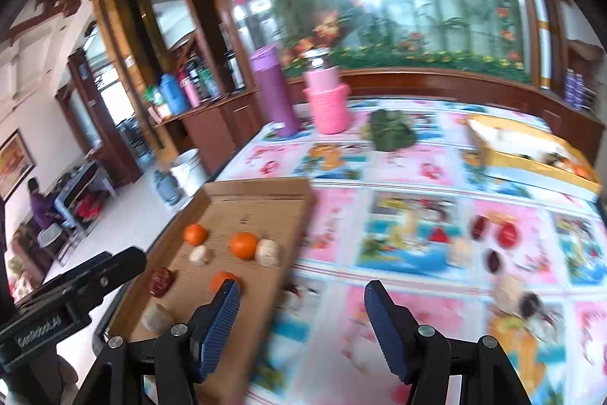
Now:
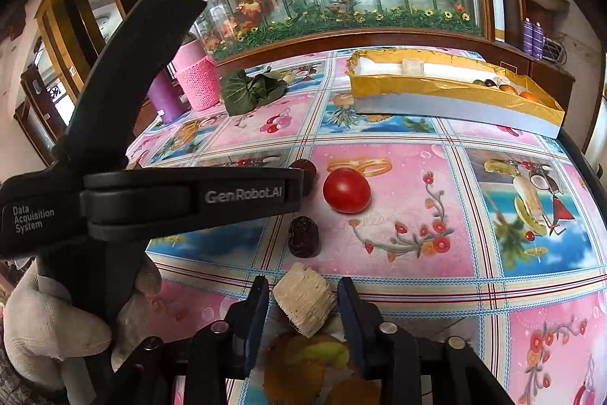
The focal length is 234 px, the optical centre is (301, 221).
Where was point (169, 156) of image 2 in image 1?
[323, 175]
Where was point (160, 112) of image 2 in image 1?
[277, 125]
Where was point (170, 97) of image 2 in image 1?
[288, 111]
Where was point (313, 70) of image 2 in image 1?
[428, 119]
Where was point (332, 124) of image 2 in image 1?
[474, 182]
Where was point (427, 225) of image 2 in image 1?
[539, 258]
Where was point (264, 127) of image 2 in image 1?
[422, 172]
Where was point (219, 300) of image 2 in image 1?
[451, 302]
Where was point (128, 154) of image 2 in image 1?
[241, 161]
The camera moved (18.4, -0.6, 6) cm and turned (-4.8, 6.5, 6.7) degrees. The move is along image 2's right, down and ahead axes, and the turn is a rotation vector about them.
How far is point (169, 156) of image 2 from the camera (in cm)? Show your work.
Same point in image 1: (323, 175)
Lens distortion: too large to triangulate
Depth ≈ 30.7 cm
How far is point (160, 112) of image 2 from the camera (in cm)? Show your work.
Same point in image 1: (277, 125)
Lens distortion: too large to triangulate
Depth ≈ 41.9 cm
